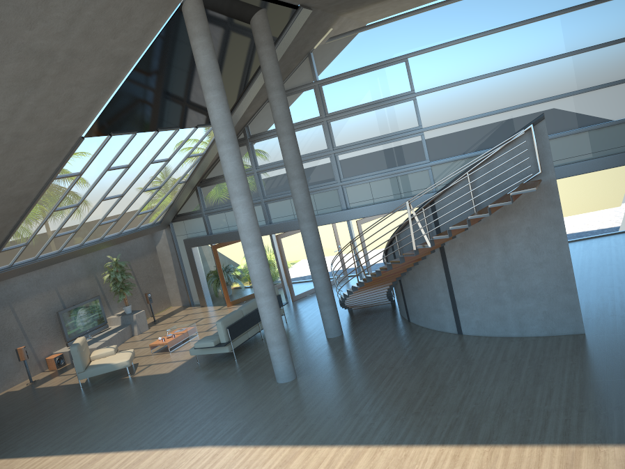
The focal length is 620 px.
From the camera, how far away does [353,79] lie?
16.0 meters

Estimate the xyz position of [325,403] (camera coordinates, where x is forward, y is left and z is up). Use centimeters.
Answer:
(977, -20, -268)

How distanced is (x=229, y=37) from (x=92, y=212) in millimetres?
5800

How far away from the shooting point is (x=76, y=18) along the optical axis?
897cm

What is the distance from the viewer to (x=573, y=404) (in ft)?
25.9

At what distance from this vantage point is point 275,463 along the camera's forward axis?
26.8ft

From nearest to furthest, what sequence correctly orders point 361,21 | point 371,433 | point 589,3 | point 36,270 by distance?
1. point 371,433
2. point 589,3
3. point 36,270
4. point 361,21

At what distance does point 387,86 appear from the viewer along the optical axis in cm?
1575

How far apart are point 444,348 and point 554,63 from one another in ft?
25.4

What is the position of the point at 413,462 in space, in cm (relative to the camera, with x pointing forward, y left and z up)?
(738, -121, -273)

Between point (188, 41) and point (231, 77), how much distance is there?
267cm

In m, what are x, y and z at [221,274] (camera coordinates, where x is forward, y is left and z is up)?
(18.95, 2.78, -1.22)

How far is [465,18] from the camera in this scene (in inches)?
587

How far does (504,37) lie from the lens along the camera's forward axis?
14712 millimetres

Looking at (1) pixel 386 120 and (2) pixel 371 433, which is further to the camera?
(1) pixel 386 120

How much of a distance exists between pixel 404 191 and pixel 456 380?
745 cm

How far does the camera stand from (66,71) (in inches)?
388

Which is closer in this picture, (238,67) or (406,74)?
(238,67)

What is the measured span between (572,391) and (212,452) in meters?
5.08

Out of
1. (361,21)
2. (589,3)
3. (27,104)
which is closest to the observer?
(27,104)

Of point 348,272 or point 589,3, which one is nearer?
point 589,3

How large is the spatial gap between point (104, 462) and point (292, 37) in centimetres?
995

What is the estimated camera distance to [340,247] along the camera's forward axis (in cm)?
1891
